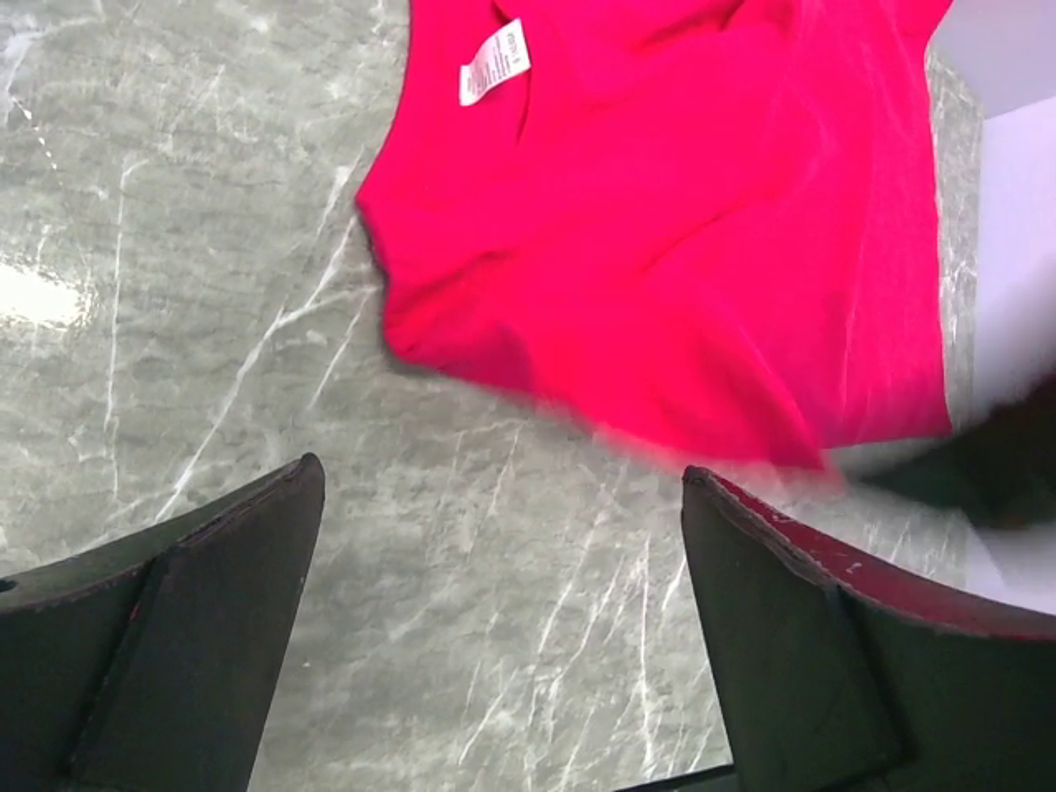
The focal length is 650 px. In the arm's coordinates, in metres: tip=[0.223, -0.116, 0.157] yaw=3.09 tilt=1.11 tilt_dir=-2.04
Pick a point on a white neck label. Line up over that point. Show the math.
White neck label: pixel (500, 58)
Going straight down, the gripper lands at: (286, 462)
Offset right in the picture ≈ 0.079 m
Offset up in the picture ≈ 0.188 m
Picture right, in the arm's axes = (cos(yaw), sin(yaw)) = (cos(3.09), sin(3.09)) = (-0.999, 0.052)
Picture up, in the arm's axes = (-sin(yaw), cos(yaw)) = (-0.052, -0.999)
Move = offset right × picture right + offset up × picture up = 0.079 × (-0.999, 0.052) + 0.188 × (-0.052, -0.999) = (-0.089, -0.184) m
Goal = tip + move = (0.223, -0.116) + (-0.089, -0.184) = (0.134, -0.300) m
Length of the move = √((-0.089)² + (-0.184)²) = 0.204 m
Already lined up (within 0.02 m)? 0.204 ≥ 0.02, so no
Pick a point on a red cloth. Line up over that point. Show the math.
Red cloth: pixel (570, 231)
Going straight down, the gripper lands at: (286, 462)
Offset right in the picture ≈ 0.127 m
Offset up in the picture ≈ 0.117 m
Picture right, in the arm's axes = (cos(yaw), sin(yaw)) = (cos(3.09), sin(3.09)) = (-0.999, 0.052)
Picture up, in the arm's axes = (-sin(yaw), cos(yaw)) = (-0.052, -0.999)
Move = offset right × picture right + offset up × picture up = 0.127 × (-0.999, 0.052) + 0.117 × (-0.052, -0.999) = (-0.133, -0.110) m
Goal = tip + move = (0.223, -0.116) + (-0.133, -0.110) = (0.090, -0.226) m
Length of the move = √((-0.133)² + (-0.110)²) = 0.173 m
Already lined up (within 0.02 m)? 0.173 ≥ 0.02, so no
